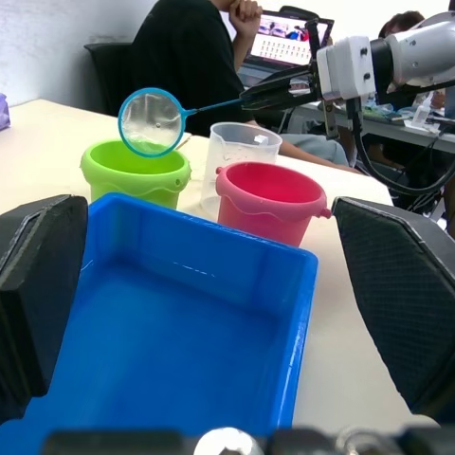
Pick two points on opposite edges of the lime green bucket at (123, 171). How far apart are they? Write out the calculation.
Actual size ≈ 11.7 cm
Endpoints: (81, 168), (190, 178)
Size in the image = √((190 - 81)² + (178 - 168)²) = 109 px
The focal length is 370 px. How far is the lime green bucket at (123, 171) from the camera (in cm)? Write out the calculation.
Distance from the camera = focal length · actual size / size in the image = 370 · 11.7 / 109 = 39.7 cm
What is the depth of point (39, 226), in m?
0.07
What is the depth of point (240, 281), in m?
0.33
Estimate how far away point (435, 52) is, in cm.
32.0
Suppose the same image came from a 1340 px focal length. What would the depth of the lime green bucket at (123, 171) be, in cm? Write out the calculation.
Distance from the camera = focal length · actual size / size in the image = 1340 · 11.7 / 109 = 143.8 cm
